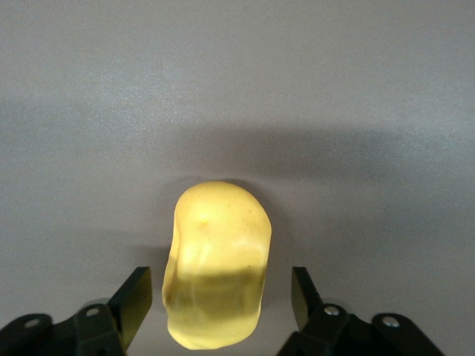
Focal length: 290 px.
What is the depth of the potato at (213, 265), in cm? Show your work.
Physical size ≈ 5.2 cm
Edges: (168, 259), (266, 274)
Size in pixels = √((266 − 168)² + (274 − 259)²) = 99 px
Distance from the camera = focal length × physical size / size in pixels = 290 × 5.2 / 99 = 15.2 cm
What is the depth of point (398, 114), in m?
0.166
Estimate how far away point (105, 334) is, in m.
0.090
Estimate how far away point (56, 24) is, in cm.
15.6
